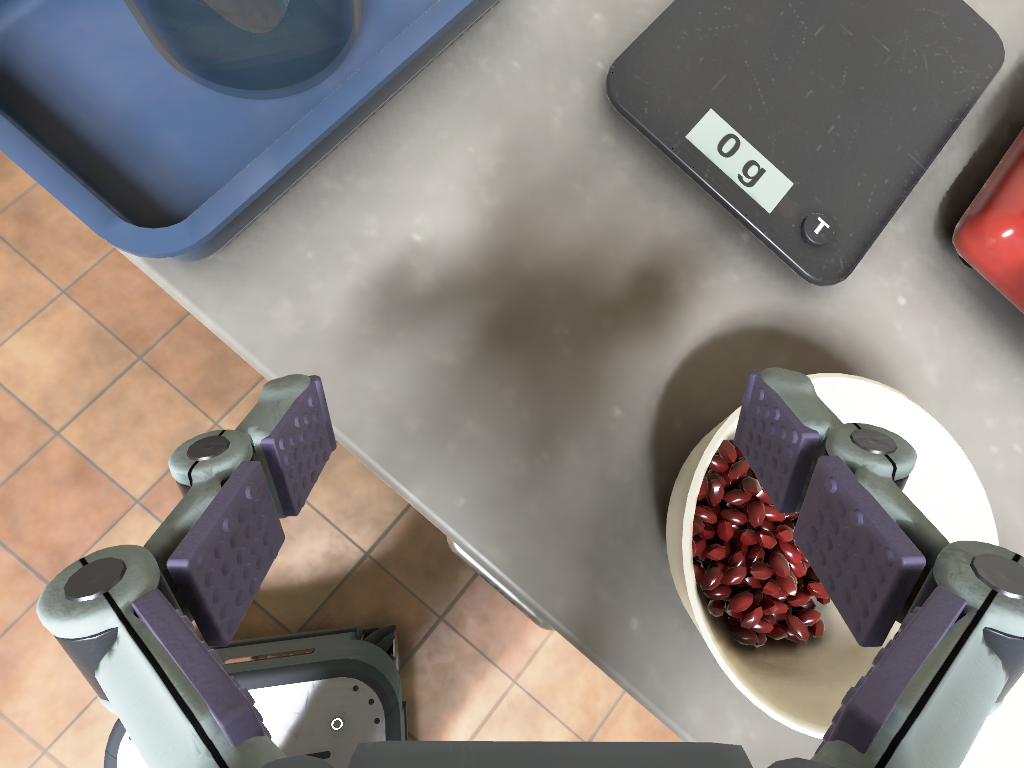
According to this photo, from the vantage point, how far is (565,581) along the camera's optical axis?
255 mm

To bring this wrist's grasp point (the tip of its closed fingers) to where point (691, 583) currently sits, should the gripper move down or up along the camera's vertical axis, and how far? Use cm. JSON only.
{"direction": "down", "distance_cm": 6.7}

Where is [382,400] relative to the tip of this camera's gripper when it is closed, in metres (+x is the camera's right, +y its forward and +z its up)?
(-0.067, 0.114, -0.002)

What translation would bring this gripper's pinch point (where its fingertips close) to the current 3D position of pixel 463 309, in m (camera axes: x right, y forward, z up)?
(-0.030, 0.127, 0.043)

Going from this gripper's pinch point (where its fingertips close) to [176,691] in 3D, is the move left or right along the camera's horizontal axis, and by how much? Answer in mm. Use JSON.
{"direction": "left", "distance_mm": 47}

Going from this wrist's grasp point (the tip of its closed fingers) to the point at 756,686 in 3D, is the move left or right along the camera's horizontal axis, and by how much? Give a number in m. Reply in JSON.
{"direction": "right", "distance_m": 0.087}

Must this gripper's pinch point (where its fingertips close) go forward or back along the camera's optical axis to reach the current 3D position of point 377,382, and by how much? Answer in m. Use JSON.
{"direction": "forward", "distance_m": 0.115}

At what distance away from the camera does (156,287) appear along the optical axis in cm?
109.6

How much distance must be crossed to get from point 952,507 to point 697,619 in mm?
133

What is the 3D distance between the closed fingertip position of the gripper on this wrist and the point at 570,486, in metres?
0.132

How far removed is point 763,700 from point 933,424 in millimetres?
133

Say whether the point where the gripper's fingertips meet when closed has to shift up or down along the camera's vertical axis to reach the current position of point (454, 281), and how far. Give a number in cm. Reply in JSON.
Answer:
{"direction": "up", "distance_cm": 5.7}

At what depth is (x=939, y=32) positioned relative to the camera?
1.050 feet

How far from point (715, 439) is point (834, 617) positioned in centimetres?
12.3

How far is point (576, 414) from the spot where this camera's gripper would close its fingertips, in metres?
0.131

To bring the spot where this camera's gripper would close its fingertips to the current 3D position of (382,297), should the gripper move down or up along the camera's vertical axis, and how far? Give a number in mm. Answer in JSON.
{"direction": "up", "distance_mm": 48}

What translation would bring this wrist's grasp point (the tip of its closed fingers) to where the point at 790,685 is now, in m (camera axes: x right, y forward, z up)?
(0.110, 0.082, -0.119)

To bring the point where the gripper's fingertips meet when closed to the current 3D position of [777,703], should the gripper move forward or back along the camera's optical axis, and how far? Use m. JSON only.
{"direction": "forward", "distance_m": 0.061}

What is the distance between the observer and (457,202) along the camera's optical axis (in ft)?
0.900

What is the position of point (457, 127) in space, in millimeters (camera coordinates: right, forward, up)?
(-29, 280, 134)
